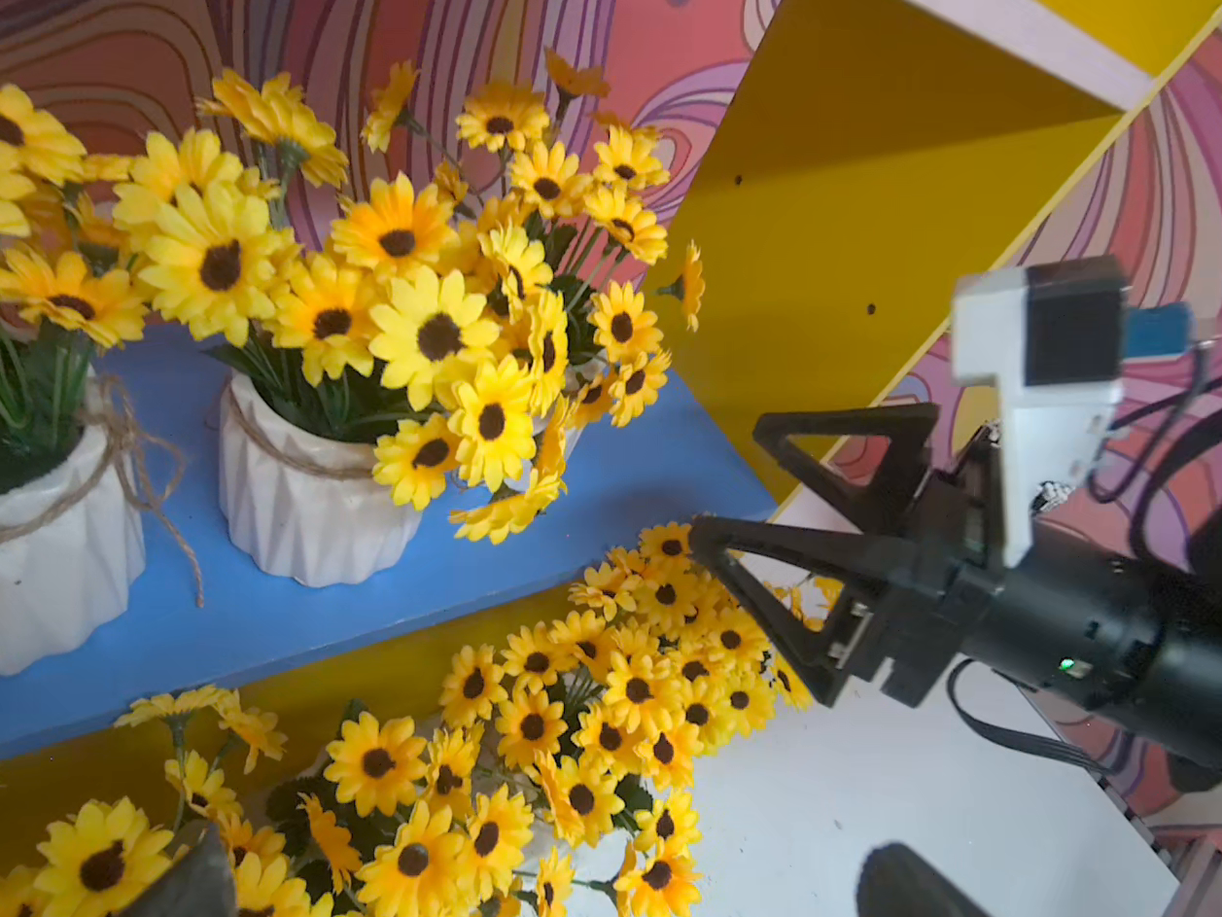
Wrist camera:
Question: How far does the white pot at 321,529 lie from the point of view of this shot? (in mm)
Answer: 261

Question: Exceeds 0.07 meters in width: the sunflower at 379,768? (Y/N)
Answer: N

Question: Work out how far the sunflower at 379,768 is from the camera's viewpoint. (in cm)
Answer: 25.1

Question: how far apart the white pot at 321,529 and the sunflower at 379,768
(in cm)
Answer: 9.0

